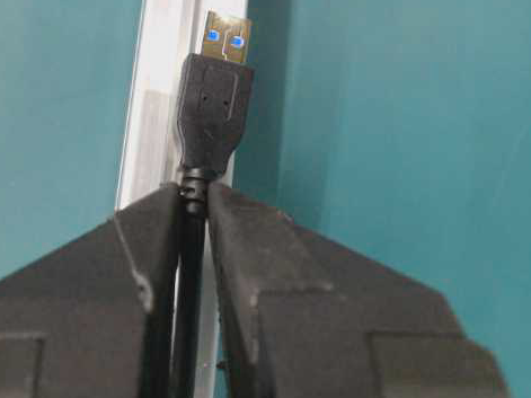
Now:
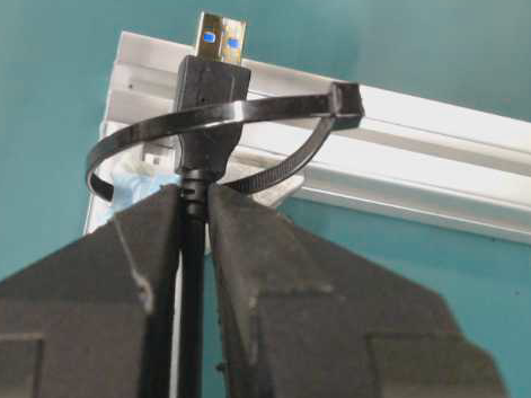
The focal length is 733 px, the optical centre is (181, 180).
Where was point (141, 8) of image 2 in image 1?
out of view
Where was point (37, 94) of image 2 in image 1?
out of view
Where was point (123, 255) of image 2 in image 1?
on the gripper
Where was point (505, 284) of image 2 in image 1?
out of view
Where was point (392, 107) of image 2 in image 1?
out of view
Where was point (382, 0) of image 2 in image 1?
out of view
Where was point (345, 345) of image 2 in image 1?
on the gripper
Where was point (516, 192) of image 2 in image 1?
out of view
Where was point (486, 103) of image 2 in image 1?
out of view
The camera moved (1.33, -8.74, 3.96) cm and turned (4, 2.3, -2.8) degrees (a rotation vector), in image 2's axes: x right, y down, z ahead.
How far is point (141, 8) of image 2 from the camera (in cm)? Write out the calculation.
Match in image 1: out of view, so can't triangulate
Depth by eye ≈ 24.1 cm
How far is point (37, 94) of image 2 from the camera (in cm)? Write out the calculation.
Match in image 1: out of view, so can't triangulate
Depth by eye ≈ 22.4 cm
